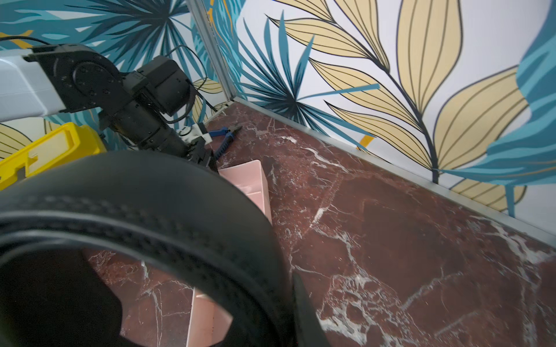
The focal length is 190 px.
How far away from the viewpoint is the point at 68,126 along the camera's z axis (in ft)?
1.42

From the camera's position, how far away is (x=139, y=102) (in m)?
0.28

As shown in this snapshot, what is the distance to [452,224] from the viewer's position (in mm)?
328

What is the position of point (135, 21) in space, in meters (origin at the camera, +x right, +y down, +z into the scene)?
(-0.342, -0.348, 0.485)

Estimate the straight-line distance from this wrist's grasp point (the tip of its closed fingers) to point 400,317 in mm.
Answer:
290

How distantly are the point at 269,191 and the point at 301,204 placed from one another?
78 mm

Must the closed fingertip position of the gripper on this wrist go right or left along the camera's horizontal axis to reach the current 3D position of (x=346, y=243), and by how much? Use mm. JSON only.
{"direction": "right", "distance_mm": 129}

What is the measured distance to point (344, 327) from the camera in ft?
0.92

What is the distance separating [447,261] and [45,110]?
0.56 metres

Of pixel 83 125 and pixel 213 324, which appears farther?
pixel 83 125

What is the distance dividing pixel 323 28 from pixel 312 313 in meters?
0.42

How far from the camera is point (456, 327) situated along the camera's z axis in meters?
0.26

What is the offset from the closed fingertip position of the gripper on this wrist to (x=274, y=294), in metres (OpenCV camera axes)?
(0.000, -0.016, -0.037)

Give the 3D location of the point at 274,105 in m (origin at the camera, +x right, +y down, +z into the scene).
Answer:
(0.003, -0.192, 0.615)

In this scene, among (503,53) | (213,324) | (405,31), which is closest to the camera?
(503,53)

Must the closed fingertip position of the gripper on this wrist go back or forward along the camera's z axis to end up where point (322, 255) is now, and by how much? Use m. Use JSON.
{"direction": "forward", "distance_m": 0.247}

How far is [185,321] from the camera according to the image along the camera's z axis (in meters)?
0.33

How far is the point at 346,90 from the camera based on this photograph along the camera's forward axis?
1.340 feet

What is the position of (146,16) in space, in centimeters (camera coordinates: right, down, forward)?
(-32.1, -36.7, 49.5)

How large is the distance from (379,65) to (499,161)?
23.1 centimetres

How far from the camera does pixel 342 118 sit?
46.0cm

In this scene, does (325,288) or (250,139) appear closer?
(325,288)

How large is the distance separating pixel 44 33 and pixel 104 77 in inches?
13.58

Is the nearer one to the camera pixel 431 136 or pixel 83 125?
pixel 431 136

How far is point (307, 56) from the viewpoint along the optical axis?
42.1cm

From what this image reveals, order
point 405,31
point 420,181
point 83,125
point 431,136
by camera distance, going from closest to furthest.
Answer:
point 405,31 → point 431,136 → point 420,181 → point 83,125

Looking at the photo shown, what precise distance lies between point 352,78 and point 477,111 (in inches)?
7.68
